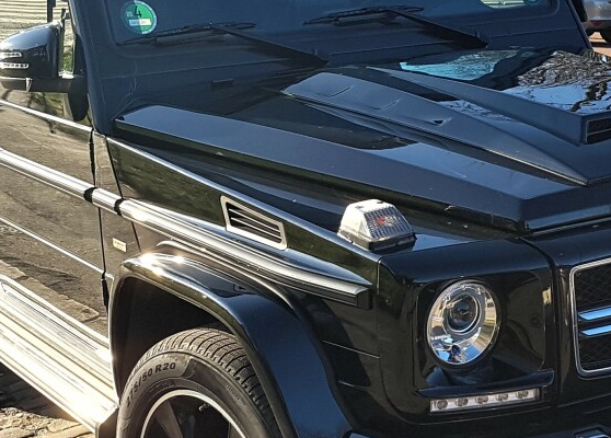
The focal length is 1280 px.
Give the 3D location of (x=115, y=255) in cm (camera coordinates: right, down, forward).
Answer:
(-55, 11, 375)

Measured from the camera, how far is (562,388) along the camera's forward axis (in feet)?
9.25

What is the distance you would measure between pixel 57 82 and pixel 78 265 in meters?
0.59

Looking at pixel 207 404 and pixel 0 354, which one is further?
pixel 0 354

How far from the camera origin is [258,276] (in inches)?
119

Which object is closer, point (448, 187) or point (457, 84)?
point (448, 187)

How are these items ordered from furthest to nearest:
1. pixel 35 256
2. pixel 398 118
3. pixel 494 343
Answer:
pixel 35 256 → pixel 398 118 → pixel 494 343

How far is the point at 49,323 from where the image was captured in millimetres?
4445

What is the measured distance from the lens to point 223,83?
3808 mm

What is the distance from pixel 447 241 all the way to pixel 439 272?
13cm

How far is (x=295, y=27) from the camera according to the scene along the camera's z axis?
3992mm

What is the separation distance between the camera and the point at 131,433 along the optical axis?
3.46 metres

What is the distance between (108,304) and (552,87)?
4.72ft

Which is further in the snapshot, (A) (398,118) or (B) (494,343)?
(A) (398,118)

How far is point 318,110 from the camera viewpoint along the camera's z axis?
139 inches

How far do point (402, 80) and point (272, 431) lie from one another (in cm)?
121

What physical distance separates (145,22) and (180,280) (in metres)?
0.99

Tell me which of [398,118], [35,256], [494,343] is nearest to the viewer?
[494,343]

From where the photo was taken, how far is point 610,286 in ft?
9.34

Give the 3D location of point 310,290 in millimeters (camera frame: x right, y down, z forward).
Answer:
(12, 162, 2884)

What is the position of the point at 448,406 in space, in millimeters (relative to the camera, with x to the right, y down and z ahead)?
(309, 406, 2751)

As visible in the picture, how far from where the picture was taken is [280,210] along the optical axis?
120 inches

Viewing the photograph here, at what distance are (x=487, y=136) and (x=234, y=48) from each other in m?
1.00
